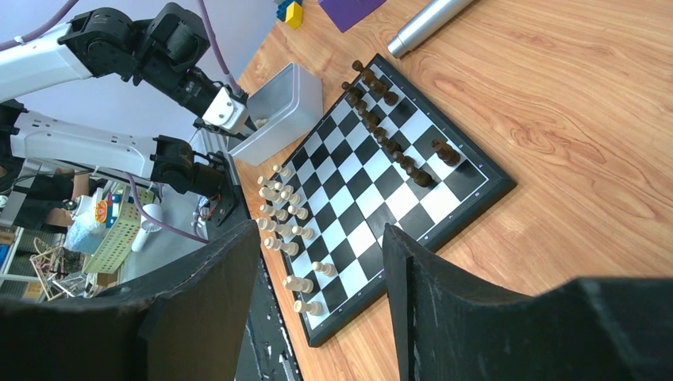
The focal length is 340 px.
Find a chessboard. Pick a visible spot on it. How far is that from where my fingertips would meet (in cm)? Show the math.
Where the fingertips would meet: pixel (319, 230), depth: about 14.9 cm
Chessboard: pixel (358, 192), depth: about 41.8 cm
Ahead = object depth - fingertip depth = 41.8 - 14.9 = 26.9 cm
Right of the fingertips: about 3.7 cm
Down from the fingertips: about -1.3 cm
Total distance = sqrt(ahead^2 + right^2 + down^2) = sqrt(26.9^2 + 3.7^2 + (-1.3)^2) = 27.2 cm
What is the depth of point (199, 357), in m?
0.085
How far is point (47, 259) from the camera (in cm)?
373.9
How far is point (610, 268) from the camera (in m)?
0.241
